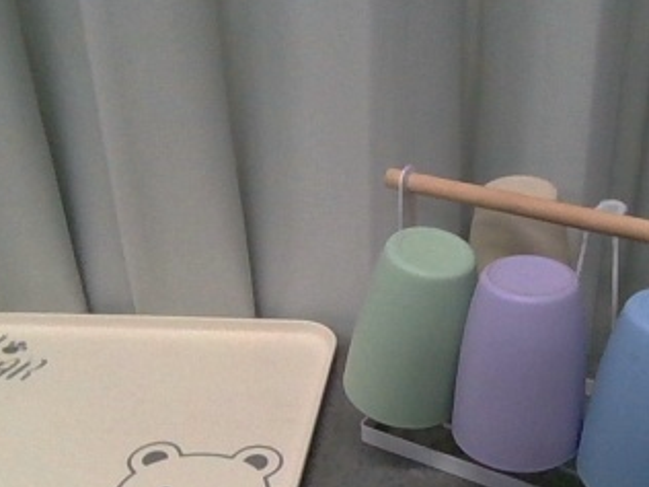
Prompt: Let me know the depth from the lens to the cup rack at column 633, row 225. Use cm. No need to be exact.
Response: Roughly 46 cm.

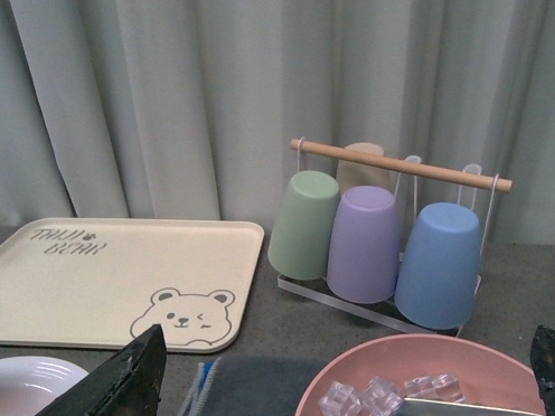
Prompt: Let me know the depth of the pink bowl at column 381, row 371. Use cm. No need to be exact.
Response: Roughly 34 cm.

